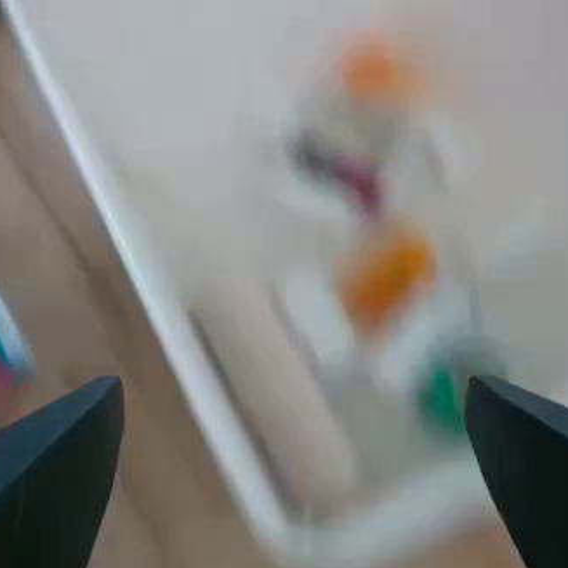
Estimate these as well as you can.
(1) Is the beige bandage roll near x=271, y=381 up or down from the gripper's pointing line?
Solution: It's down.
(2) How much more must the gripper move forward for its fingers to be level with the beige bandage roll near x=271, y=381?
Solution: 233 millimeters from the fingertips.
